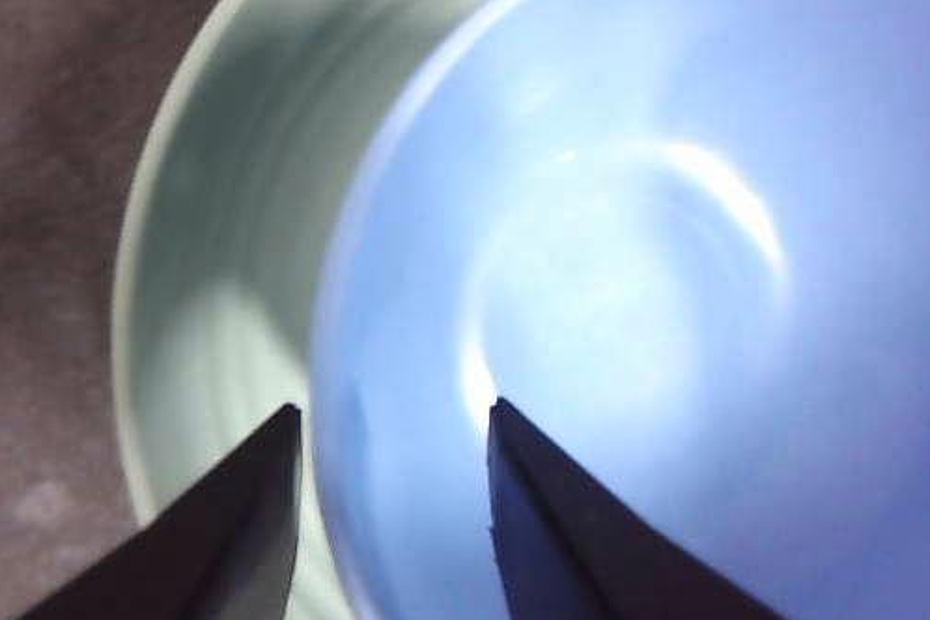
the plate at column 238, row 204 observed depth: 151mm.
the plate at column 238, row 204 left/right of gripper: Left.
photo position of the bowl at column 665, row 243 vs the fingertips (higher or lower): Higher.
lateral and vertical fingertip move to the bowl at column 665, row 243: Right 53mm; up 7mm.
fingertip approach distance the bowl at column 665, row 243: 55mm.
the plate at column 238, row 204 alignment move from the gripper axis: Left 30mm; up 21mm.
